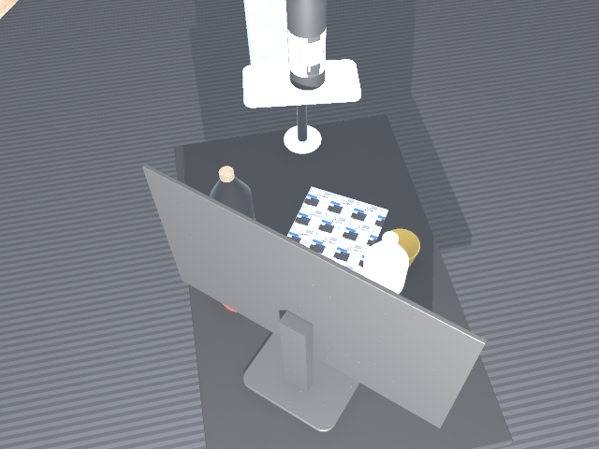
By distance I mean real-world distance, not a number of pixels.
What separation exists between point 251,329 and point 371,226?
15.60 inches

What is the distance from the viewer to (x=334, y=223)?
5.100 feet

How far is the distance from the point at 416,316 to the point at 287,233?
2.334 ft

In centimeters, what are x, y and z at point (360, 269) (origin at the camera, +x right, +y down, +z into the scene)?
(14.6, 10.8, 147.5)

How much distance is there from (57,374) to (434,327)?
5.884ft

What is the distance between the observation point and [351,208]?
1.580 m

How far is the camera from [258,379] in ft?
4.316

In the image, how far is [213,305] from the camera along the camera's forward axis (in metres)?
1.430

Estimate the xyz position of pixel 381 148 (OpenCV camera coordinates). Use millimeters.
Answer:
(224, -208, 1695)

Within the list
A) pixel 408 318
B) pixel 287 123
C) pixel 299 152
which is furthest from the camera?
pixel 287 123

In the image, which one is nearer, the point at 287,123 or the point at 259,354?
the point at 259,354

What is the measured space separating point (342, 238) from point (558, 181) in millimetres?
1592

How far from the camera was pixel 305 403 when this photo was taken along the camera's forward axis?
4.210ft

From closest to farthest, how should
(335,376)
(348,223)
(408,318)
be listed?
1. (408,318)
2. (335,376)
3. (348,223)

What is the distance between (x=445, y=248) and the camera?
2527mm

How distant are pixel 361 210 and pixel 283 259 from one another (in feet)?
2.102

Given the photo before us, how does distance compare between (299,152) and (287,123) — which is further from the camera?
(287,123)

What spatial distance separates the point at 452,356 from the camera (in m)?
0.891

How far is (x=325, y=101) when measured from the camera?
4.935ft

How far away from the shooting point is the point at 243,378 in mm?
1318

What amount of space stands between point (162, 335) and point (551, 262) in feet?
5.090

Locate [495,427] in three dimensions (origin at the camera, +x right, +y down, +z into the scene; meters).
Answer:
(0.398, 0.413, 1.254)
